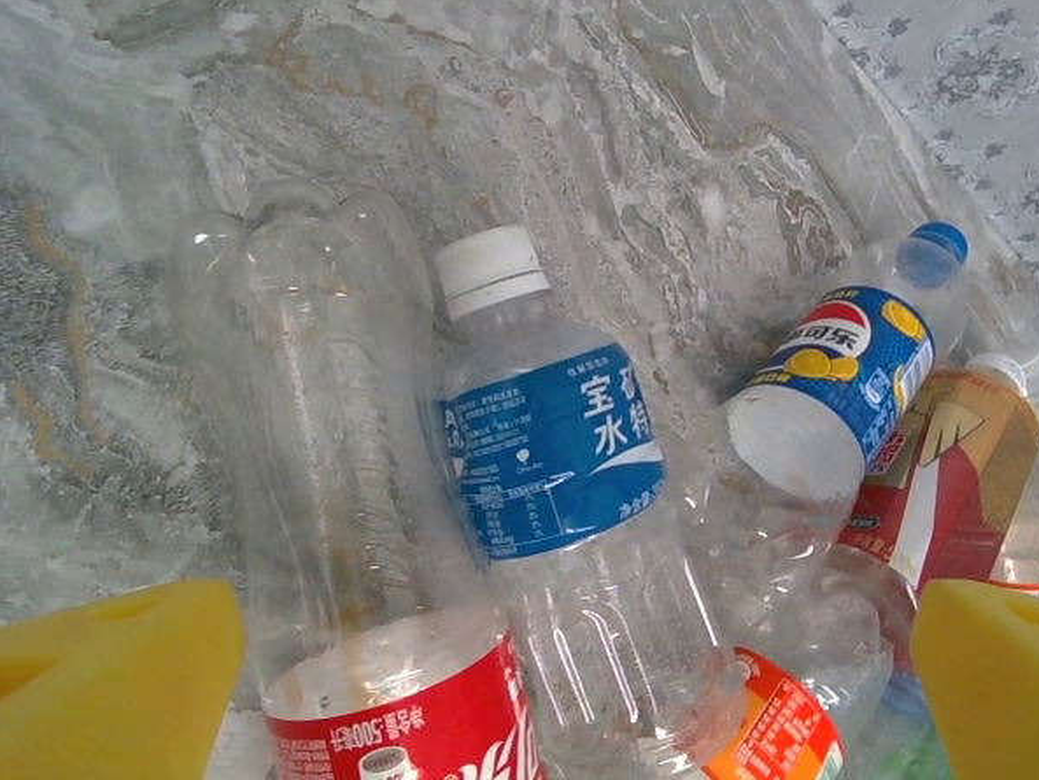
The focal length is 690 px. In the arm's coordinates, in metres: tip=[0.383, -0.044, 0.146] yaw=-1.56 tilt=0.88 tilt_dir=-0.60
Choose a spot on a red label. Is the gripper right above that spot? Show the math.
Red label: at (465, 728)
Spot straight below the gripper: (320, 571)
Gap right in the picture ≈ 0.018 m
Gap up in the picture ≈ -0.031 m
Picture right, in the arm's axes = (cos(yaw), sin(yaw)) = (cos(-1.56), sin(-1.56)) = (0.011, -1.000)
Picture up, in the arm's axes = (-sin(yaw), cos(yaw)) = (1.000, 0.011)
Move = gap right × picture right + gap up × picture up = 0.018 × (0.011, -1.000) + (-0.031) × (1.000, 0.011) = (-0.031, -0.018) m
Target = tip + move = (0.383, -0.044) + (-0.031, -0.018) = (0.352, -0.062) m
Length of the move = √((-0.031)² + (-0.018)²) = 0.036 m
Lined up (within 0.02 m)? 0.036 ≥ 0.02, so no
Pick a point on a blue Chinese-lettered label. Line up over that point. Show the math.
Blue Chinese-lettered label: at (554, 447)
Spot straight below the gripper: (320, 571)
Gap right in the picture ≈ 0.041 m
Gap up in the picture ≈ 0.033 m
Picture right, in the arm's axes = (cos(yaw), sin(yaw)) = (cos(-1.56), sin(-1.56)) = (0.011, -1.000)
Picture up, in the arm's axes = (-sin(yaw), cos(yaw)) = (1.000, 0.011)
Move = gap right × picture right + gap up × picture up = 0.041 × (0.011, -1.000) + 0.033 × (1.000, 0.011) = (0.033, -0.041) m
Target = tip + move = (0.383, -0.044) + (0.033, -0.041) = (0.416, -0.085) m
Length of the move = √(0.033² + (-0.041)²) = 0.053 m
Lined up already (within 0.02 m)? 0.053 ≥ 0.02, so no
